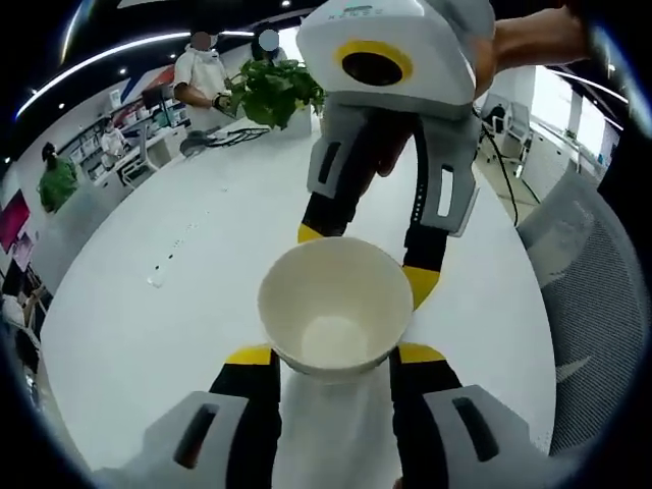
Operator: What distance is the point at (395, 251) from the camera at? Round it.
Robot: 11 inches.
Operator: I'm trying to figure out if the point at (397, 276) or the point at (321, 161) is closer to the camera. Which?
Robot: The point at (397, 276).
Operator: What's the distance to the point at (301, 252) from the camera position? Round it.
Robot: 5 inches.
